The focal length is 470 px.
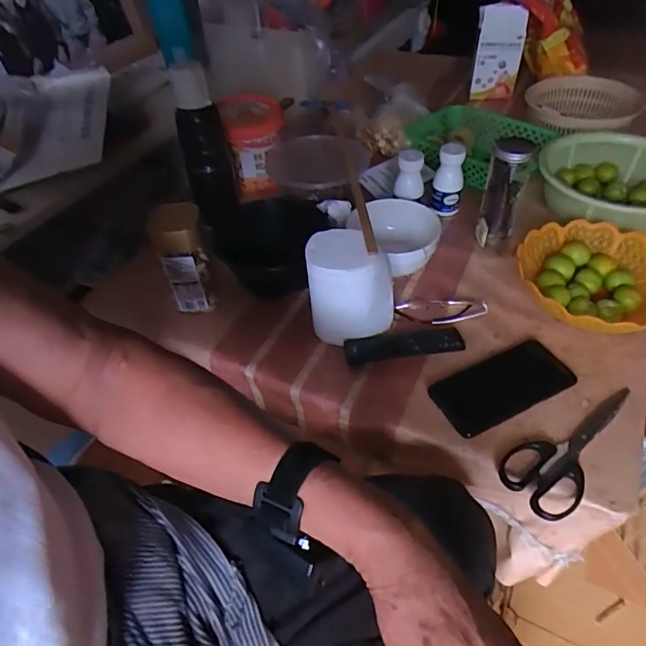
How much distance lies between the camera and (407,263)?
64.5 centimetres

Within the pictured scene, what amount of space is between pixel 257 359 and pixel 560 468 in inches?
14.22

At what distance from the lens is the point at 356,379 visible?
0.58 meters

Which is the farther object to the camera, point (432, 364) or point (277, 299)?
point (277, 299)

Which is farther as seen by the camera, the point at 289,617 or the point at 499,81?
the point at 499,81

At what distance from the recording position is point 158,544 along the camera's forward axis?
407 millimetres

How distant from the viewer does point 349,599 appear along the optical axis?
0.40 metres

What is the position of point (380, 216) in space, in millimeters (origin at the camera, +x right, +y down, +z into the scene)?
(89, -165, 732)

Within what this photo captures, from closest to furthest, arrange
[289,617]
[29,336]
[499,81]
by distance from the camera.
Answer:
[29,336] < [289,617] < [499,81]

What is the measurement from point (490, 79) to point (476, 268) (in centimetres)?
62.9

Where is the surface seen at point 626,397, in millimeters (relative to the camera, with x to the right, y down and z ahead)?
(343, 85, 536)

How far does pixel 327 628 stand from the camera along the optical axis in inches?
15.93

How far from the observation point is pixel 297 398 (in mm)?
580

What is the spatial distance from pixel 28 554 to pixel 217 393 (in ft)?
0.47

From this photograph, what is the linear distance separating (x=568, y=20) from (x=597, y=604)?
1.12 m

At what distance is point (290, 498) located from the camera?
302 mm

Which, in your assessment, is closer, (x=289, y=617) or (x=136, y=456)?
(x=136, y=456)

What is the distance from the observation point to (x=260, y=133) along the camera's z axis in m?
0.81

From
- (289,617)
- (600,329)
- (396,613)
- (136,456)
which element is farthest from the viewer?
(600,329)

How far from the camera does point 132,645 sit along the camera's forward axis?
362mm

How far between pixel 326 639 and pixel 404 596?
0.651 ft

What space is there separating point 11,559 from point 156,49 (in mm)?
1123

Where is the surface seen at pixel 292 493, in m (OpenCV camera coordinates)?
(-0.020, 0.109, 0.302)
